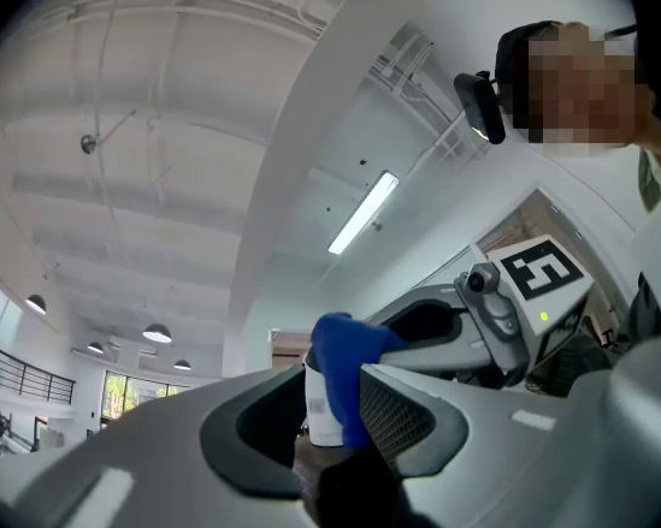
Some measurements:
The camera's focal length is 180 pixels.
(1) Let me know the depth of the surface at 192,251. Answer in m. Leave out the unit.
Solution: 2.61
(2) How far is the strip light from where the picture was taken (m)? Leave out the unit.
Solution: 1.94
(3) distance camera the surface at 248,123
Answer in m. Leave out the unit.
Solution: 1.63
